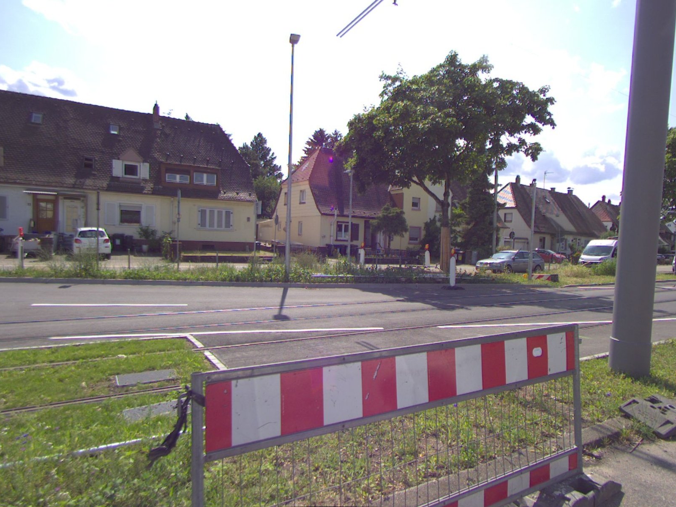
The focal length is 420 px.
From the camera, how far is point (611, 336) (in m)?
5.24

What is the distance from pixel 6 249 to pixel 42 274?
1210cm

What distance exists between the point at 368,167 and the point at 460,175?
5.84 m

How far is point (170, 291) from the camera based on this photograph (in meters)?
11.5

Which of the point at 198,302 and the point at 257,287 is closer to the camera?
the point at 198,302

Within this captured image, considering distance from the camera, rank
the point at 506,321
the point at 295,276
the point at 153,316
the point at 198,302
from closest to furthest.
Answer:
the point at 153,316 → the point at 506,321 → the point at 198,302 → the point at 295,276

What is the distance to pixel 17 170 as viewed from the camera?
23512mm

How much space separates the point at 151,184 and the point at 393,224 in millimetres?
17478

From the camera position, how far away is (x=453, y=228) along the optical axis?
36.9 m

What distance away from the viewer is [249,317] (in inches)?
331

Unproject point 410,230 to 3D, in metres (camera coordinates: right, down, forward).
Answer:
(6.57, -2.04, 38.20)

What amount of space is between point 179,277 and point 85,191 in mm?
15155

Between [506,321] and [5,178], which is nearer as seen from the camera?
[506,321]

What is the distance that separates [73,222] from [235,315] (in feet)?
70.1

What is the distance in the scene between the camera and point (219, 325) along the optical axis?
753cm

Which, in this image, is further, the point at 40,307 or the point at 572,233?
the point at 572,233

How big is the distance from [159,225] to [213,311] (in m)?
20.4

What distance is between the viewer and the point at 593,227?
60.2 meters

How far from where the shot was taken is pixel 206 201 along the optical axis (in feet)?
92.7

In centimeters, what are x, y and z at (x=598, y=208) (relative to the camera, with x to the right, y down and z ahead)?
(4252, -698, 6865)

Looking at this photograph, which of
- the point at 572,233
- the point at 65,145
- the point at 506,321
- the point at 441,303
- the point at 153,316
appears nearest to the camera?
the point at 153,316

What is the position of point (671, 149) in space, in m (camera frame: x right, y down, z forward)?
(27.76, -8.29, 35.08)

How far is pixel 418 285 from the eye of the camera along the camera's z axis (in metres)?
16.0
